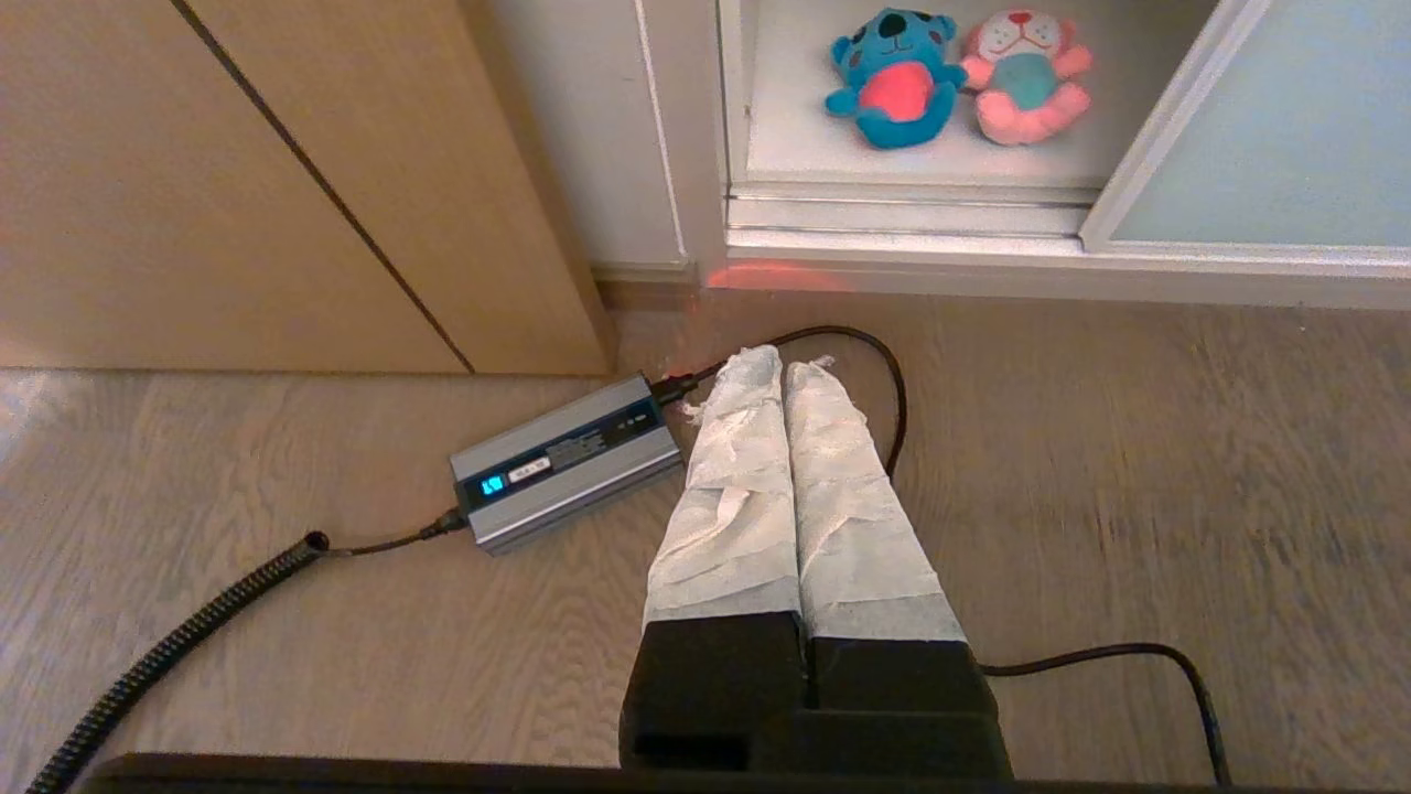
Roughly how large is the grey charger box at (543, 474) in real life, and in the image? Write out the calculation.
Physical span: about 22.7 cm
Edges: (462, 511), (664, 421)
Span in the image = sqrt((664 - 462)^2 + (511 - 421)^2) = 221 px
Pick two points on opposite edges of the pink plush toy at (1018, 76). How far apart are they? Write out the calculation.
Physical span: about 12.5 cm
Edges: (980, 90), (1089, 52)
Span in the image = sqrt((1089 - 980)^2 + (90 - 52)^2) = 115 px
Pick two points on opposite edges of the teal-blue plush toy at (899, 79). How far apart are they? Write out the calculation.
Physical span: about 14.3 cm
Edges: (839, 72), (959, 87)
Span in the image = sqrt((959 - 839)^2 + (87 - 72)^2) = 121 px
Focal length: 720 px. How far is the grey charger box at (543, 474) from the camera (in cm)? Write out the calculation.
Distance = focal length * physical span / span in the image = 720 * 22.7 / 221 = 74.0 cm
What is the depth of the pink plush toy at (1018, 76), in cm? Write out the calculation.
Distance = focal length * physical span / span in the image = 720 * 12.5 / 115 = 78.3 cm
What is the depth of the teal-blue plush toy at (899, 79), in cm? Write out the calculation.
Distance = focal length * physical span / span in the image = 720 * 14.3 / 121 = 85.1 cm
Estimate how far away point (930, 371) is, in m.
0.818
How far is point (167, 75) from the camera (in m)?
0.450
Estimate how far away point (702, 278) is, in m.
0.866
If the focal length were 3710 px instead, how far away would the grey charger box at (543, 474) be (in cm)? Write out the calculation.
Distance = focal length * physical span / span in the image = 3710 * 22.7 / 221 = 381.1 cm
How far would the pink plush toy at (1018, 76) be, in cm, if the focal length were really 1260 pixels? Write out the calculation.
Distance = focal length * physical span / span in the image = 1260 * 12.5 / 115 = 137.0 cm
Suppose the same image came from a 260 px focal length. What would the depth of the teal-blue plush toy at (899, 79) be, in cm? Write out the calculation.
Distance = focal length * physical span / span in the image = 260 * 14.3 / 121 = 30.7 cm
